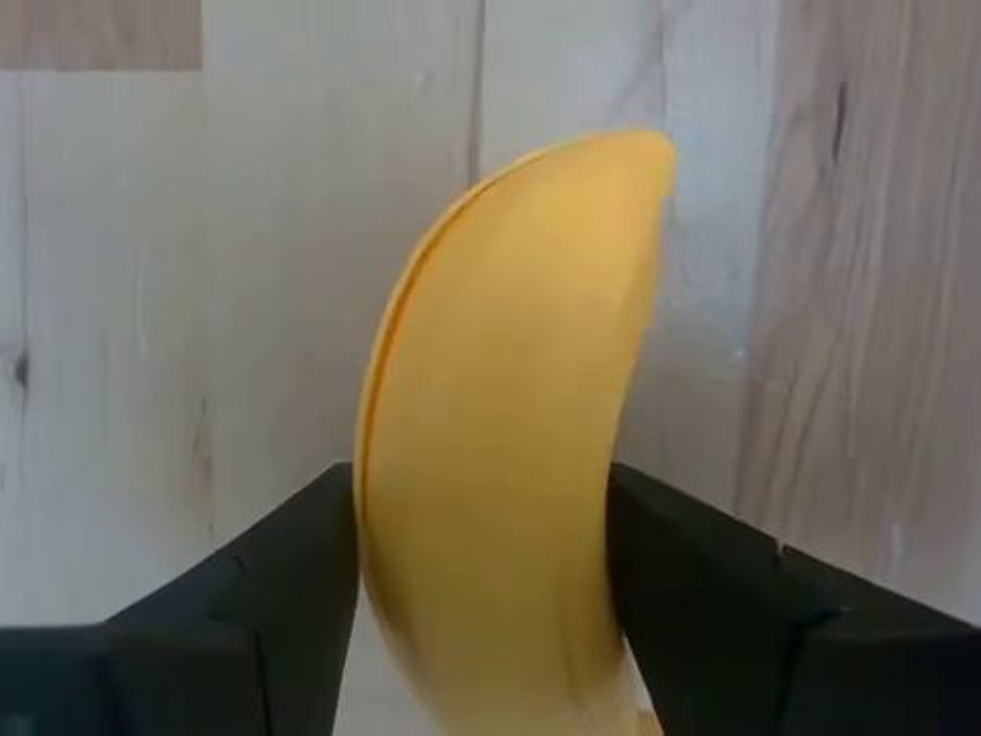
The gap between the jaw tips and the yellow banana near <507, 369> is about 30 mm.
